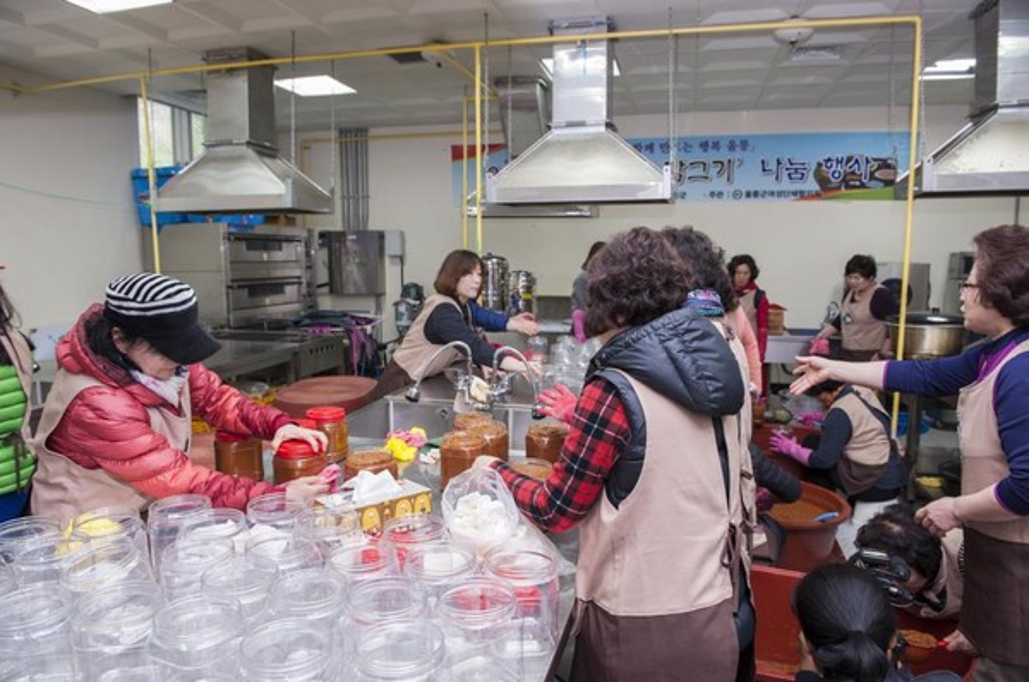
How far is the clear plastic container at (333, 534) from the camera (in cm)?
139.1
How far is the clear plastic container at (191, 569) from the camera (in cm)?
121.0
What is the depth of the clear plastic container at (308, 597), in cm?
109.7
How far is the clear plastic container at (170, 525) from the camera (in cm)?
141.5
